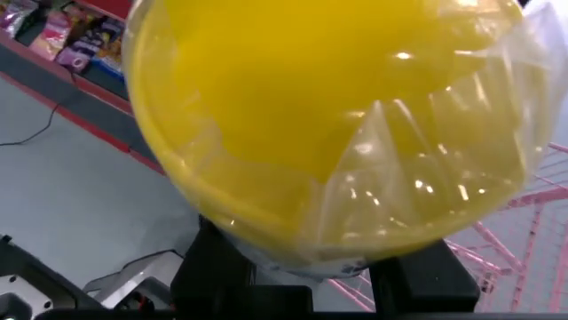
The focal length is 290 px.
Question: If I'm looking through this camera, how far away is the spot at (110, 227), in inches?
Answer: 47.3 in

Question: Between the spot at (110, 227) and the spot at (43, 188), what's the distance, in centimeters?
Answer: 38.8 cm

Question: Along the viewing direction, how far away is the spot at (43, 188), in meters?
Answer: 1.291 m

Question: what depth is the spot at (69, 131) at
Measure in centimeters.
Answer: 137.9 cm

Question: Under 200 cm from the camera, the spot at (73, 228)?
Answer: Yes

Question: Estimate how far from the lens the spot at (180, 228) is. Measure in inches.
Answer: 46.4 in

